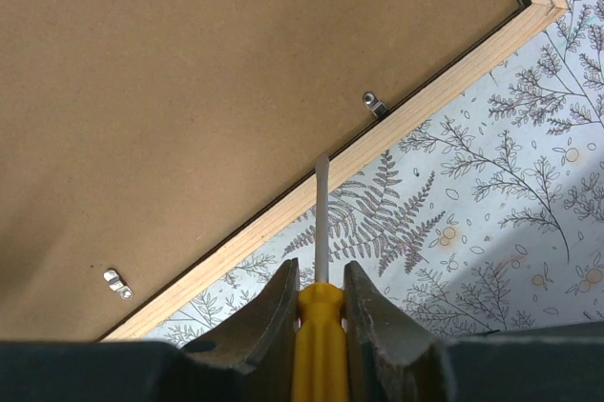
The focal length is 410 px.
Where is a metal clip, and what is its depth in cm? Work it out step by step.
Location: (113, 277)
Opposite edges: (107, 271), (127, 298)
Size in the image = √((127 − 107)² + (298 − 271)²) = 34 px
True size ≈ 2.2 cm
Distance = focal length × true size ÷ size in the image = 410 × 2.2 ÷ 34 = 26.5 cm
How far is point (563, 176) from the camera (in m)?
0.27
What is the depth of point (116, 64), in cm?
22.0
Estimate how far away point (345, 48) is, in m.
0.23
